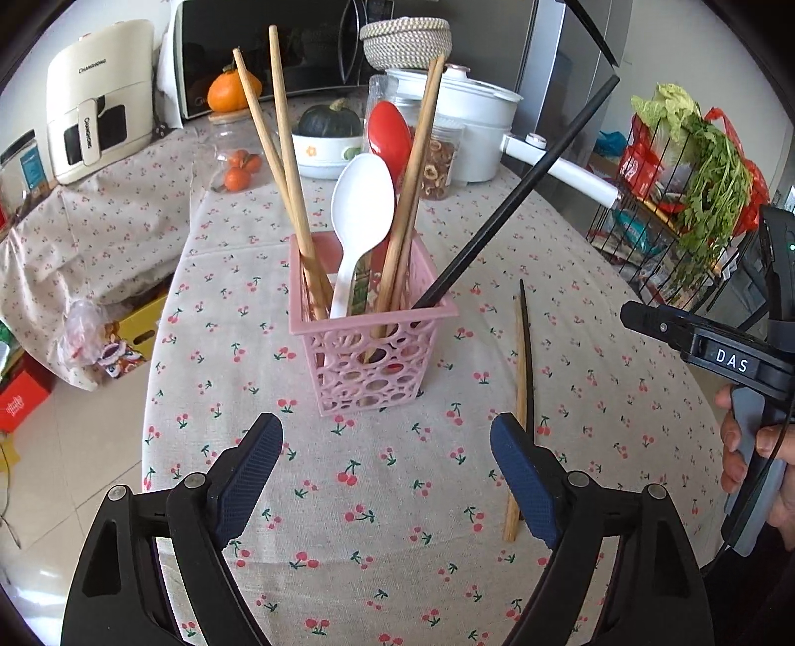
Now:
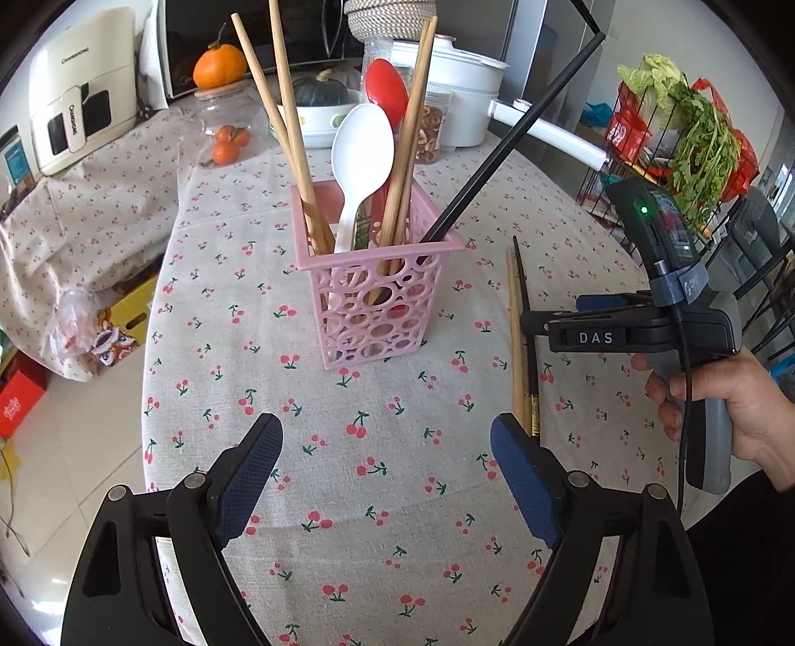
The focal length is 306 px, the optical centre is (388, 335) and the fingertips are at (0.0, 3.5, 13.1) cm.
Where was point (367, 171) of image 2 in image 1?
[366, 225]
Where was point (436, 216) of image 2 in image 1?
[434, 277]
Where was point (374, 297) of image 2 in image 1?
[369, 356]
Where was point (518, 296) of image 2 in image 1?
[520, 344]
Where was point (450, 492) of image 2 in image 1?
[435, 542]
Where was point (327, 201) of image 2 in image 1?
[326, 253]
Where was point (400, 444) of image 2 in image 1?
[389, 494]
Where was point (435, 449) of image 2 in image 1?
[423, 501]
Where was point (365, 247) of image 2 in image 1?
[363, 303]
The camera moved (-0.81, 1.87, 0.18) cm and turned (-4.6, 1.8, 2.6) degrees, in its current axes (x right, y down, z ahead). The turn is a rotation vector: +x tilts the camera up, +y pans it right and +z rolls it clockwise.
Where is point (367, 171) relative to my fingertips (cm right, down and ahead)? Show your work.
Match in image 1: (366, 225)
Lens distortion: too large to triangulate
Depth by eye ~ 14.8 cm
Right of the camera ~ -1.1 cm
Down from the camera ~ -8.9 cm
From the fingertips = (right, down, depth) - fingertips = (-1.1, -8.9, 14.8) - (0.0, 3.5, 13.1) = (-1.1, -12.4, 1.7) cm
Is that point where the fingertips would close? no
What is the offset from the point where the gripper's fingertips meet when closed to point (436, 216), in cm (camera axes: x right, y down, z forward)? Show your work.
Match in image 1: (434, 277)
Lens distortion: too large to triangulate
Depth by eye ~ 14.9 cm
Right of the camera ~ 2.5 cm
Down from the camera ~ -6.2 cm
From the fingertips = (right, down, depth) - fingertips = (2.5, -6.2, 14.9) - (0.0, 3.5, 13.1) = (2.5, -9.7, 1.8) cm
Is that point where the fingertips would close? no
